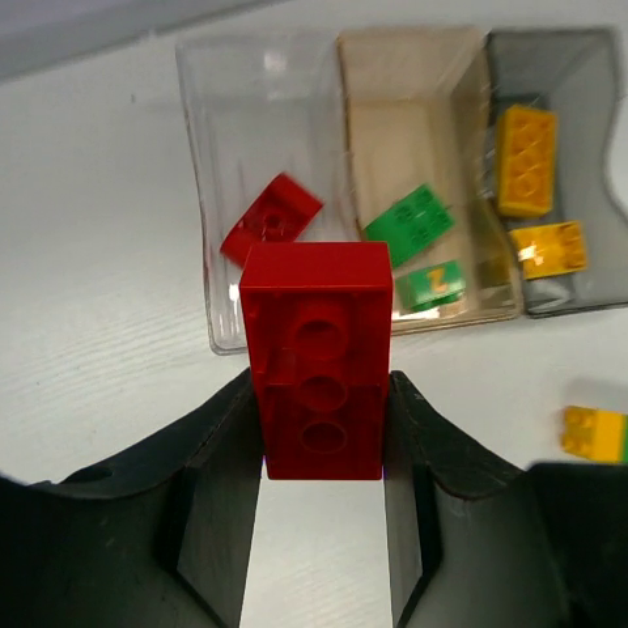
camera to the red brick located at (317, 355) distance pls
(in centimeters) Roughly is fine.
approximately 11 centimeters
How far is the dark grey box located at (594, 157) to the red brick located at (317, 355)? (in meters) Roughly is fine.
approximately 0.35 meters
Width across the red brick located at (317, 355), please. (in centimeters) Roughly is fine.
approximately 3 centimeters
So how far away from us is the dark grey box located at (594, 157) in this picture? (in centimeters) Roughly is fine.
approximately 37 centimeters
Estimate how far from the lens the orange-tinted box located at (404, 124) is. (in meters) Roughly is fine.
approximately 0.35 meters
